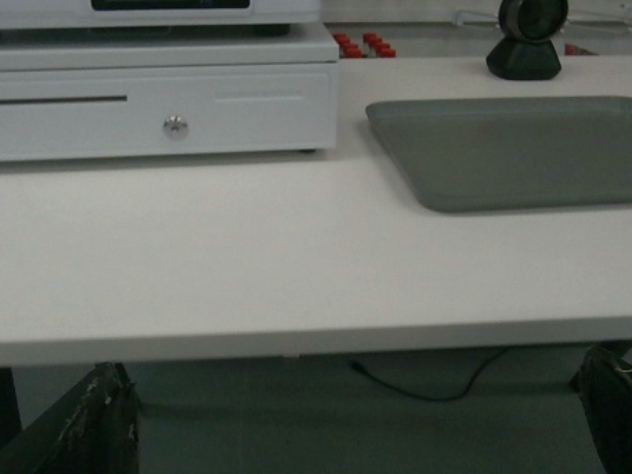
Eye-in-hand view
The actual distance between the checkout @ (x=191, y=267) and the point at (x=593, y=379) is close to 321 mm.
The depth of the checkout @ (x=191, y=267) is 389 mm.
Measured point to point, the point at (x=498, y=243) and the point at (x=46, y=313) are 317 mm apart.
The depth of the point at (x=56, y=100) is 497 mm.
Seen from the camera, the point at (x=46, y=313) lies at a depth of 341 mm.
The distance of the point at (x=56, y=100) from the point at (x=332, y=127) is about 253 mm.
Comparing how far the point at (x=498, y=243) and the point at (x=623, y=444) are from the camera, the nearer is the point at (x=623, y=444).
